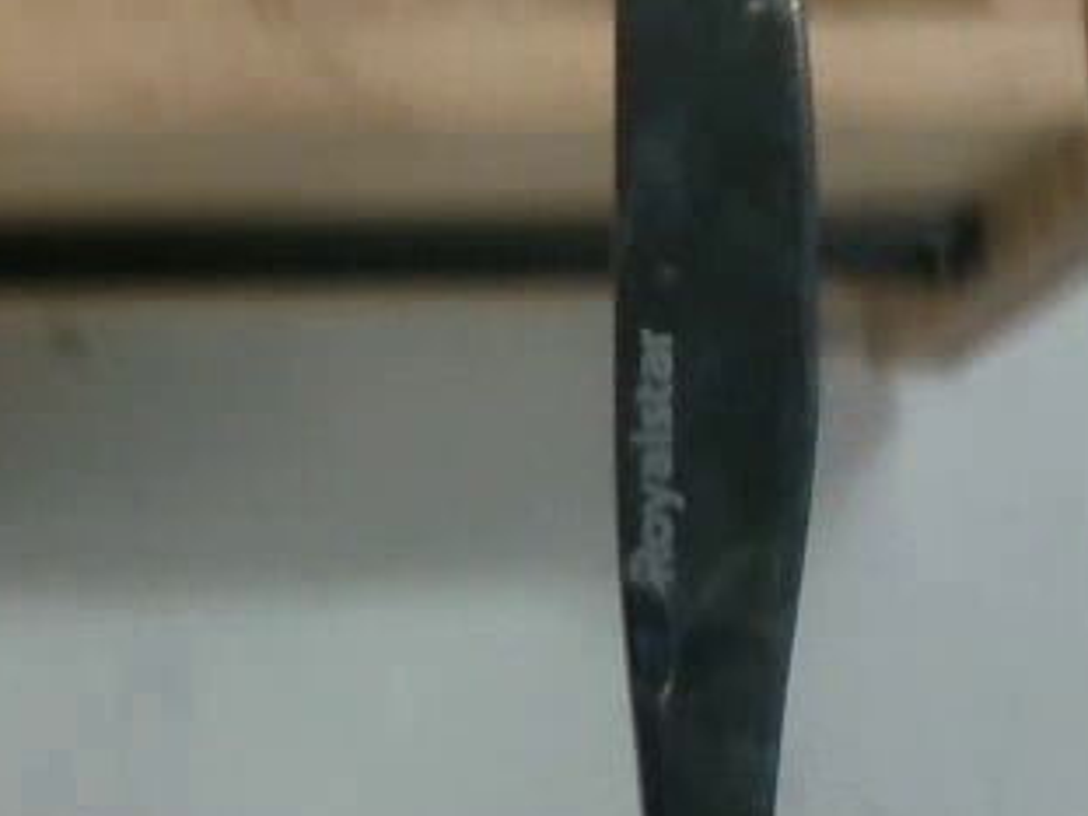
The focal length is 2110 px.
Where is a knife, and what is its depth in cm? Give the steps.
Position in the image: (718, 232)
Edges: (617, 413), (813, 413)
Apparent span = 813 - 617 = 196 px
Real span ≈ 1.6 cm
Distance = focal length × real span / apparent span = 2110 × 1.6 / 196 = 17.2 cm
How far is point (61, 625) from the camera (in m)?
0.383
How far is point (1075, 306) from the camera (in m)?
0.405
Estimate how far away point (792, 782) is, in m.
0.388
